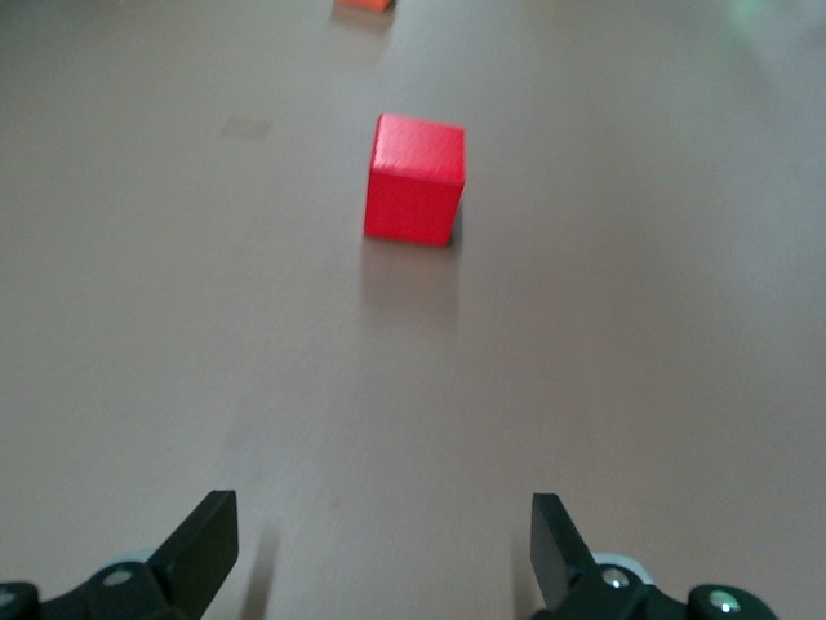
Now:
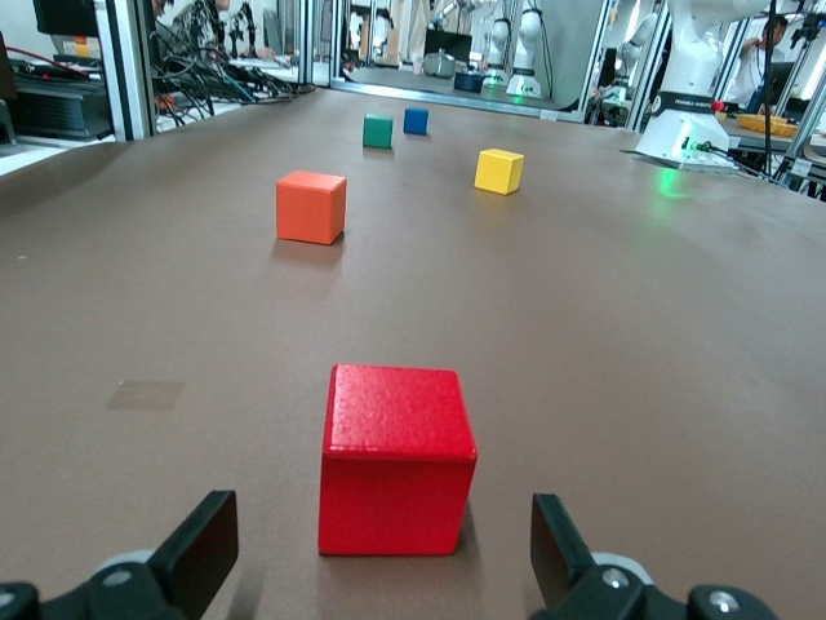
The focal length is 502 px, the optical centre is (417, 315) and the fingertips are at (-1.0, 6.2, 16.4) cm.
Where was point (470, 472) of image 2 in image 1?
[459, 192]
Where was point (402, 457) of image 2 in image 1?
[417, 177]
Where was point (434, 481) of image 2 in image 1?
[436, 195]
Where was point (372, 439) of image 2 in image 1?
[399, 164]
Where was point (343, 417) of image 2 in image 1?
[383, 149]
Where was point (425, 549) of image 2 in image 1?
[427, 241]
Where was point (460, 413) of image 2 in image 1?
[460, 155]
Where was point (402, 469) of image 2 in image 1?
[416, 184]
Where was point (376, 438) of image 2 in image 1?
[401, 163]
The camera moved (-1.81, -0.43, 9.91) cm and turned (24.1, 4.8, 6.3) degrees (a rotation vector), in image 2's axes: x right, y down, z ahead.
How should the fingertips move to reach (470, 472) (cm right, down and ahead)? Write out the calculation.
Same point in image 1: (459, 192)
Lens distortion: small
Without the rotation = (459, 192) rotated by (-24.1, -4.8, -6.3) degrees = (414, 405)
Disparity in y = 405 - 472 = -67 px
Pixels from centre = 405 - 315 = 90 px
Depth = (focal length * move down - pixels from centre * move ahead) / disparity = (502 * (-0.43) - 90 * 9.91) / (-67) = (-215.86 - 891.9) / (-67) = -1107.76 / (-67) = 16.5 cm
Right of the camera = (x - centre x) * depth / focal length = (470 - 417) * 16.5 / 502 = 1.7 cm
Down from the camera = (y - centre y) * depth / focal length = (472 - 315) * 16.5 / 502 = 5.2 cm
From the fingertips = (right, down, depth) - fingertips = (1.7, 5.2, 16.5) - (-1.0, 6.2, 16.4) = (2.7, -1.0, 0.1) cm
Is that point where the fingertips would close? maybe
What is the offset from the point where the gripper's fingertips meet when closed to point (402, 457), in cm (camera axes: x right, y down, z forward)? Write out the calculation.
Same point in image 1: (417, 177)
Lens distortion: small
Without the rotation = (417, 177) rotated by (-24.1, -4.8, -6.3) degrees = (372, 395)
Disparity in y = 395 - 457 = -62 px
Pixels from centre = 395 - 315 = 80 px
Depth = (focal length * move down - pixels from centre * move ahead) / disparity = (502 * (-0.43) - 80 * 9.91) / (-62) = (-215.86 - 792.8) / (-62) = -1008.66 / (-62) = 16.3 cm
Right of the camera = (x - centre x) * depth / focal length = (402 - 417) * 16.3 / 502 = -0.5 cm
Down from the camera = (y - centre y) * depth / focal length = (457 - 315) * 16.3 / 502 = 4.6 cm
From the fingertips = (right, down, depth) - fingertips = (-0.5, 4.6, 16.3) - (-1.0, 6.2, 16.4) = (0.5, -1.6, -0.1) cm
Is that point where the fingertips would close? maybe
